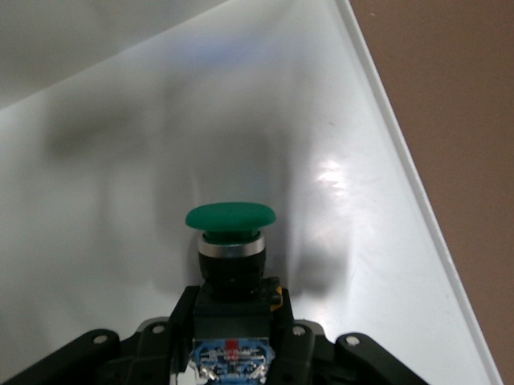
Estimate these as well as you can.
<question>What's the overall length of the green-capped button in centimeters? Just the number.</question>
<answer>3.8</answer>
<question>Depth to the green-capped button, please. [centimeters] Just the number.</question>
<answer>13.9</answer>
